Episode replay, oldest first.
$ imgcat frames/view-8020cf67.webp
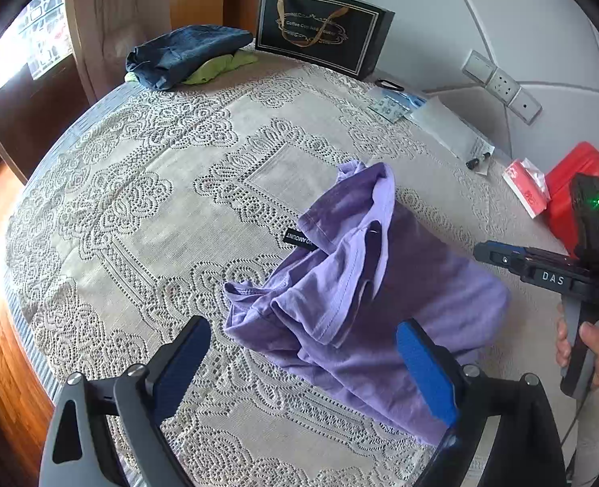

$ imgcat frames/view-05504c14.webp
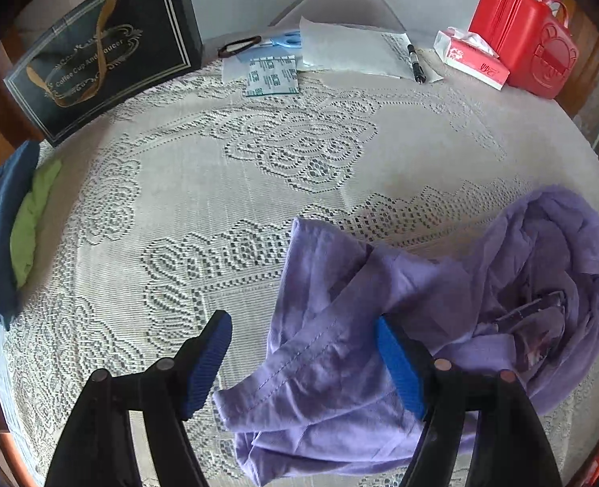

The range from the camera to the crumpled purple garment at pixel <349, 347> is one hundred eight millimetres.
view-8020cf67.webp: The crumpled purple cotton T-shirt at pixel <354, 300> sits one hundred seventy-three millimetres from the camera.
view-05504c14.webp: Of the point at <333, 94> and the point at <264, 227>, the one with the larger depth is the point at <333, 94>.
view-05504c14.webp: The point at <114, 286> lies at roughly one hundred forty-five millimetres from the camera.
